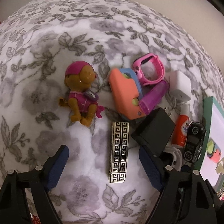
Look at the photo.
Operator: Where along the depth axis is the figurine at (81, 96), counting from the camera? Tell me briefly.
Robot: Its depth is about 4.5 inches.
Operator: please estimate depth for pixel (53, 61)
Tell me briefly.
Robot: Pixel (53, 61) sits about 5.5 inches away.
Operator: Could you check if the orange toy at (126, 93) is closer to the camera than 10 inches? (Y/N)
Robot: Y.
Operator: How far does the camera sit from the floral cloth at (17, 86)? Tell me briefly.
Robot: Roughly 4.7 inches.
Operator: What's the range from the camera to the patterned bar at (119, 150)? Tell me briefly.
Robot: Depth: 4.7 inches.
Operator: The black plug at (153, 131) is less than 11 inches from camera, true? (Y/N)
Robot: Y.
